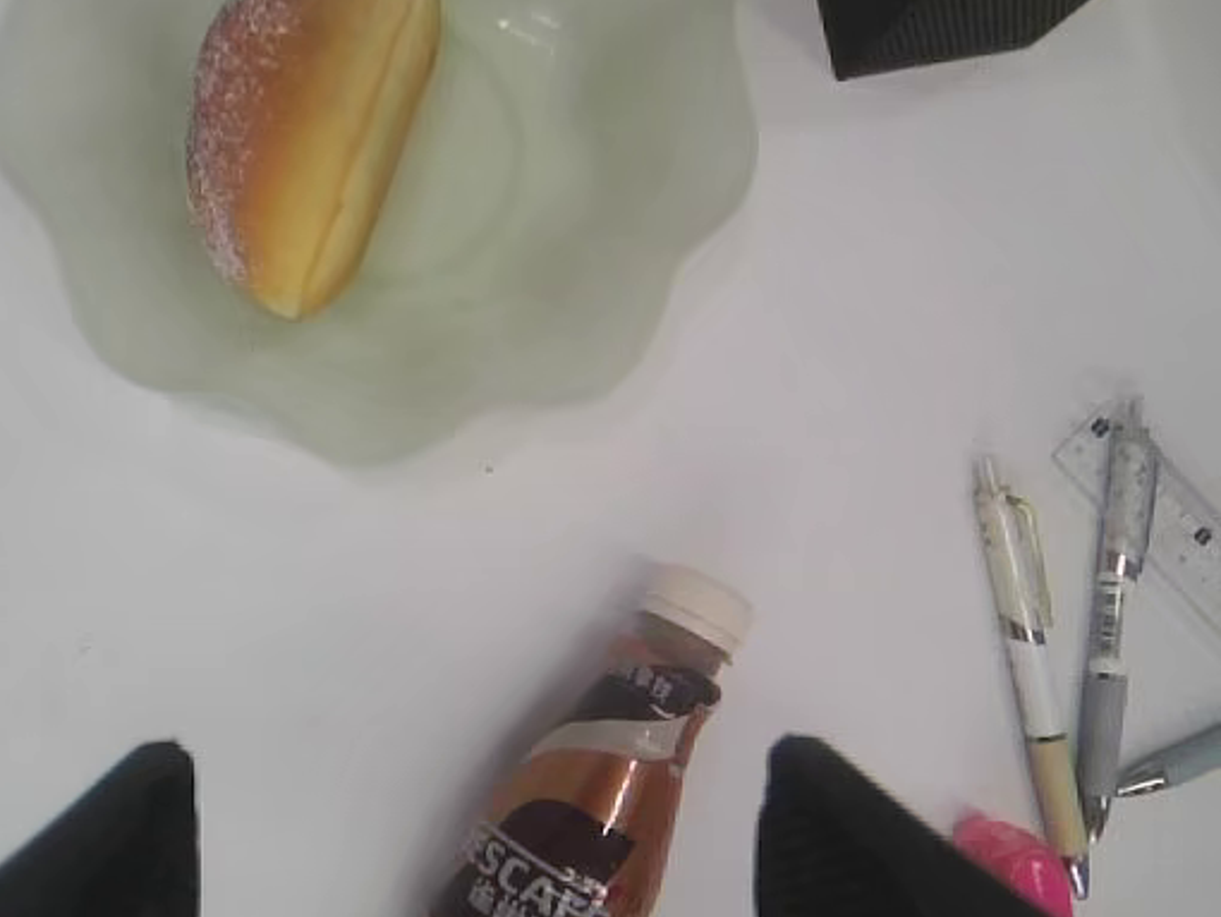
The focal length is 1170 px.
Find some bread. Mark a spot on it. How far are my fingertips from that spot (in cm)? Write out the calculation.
Where the fingertips would meet: pixel (480, 824), depth ≈ 12.0 cm
Bread: pixel (314, 63), depth ≈ 32.8 cm
Forward = object depth − fingertip depth = 32.8 − 12.0 = 20.8 cm
Right of the fingertips ≈ -4.2 cm
Down from the fingertips ≈ -15.7 cm
Straight-line distance = √(forward² + right² + down²) = √(20.8² + (-4.2)² + (-15.7)²) = 26.4 cm
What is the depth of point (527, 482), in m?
0.39
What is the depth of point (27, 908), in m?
0.09
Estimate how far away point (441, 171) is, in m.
0.39
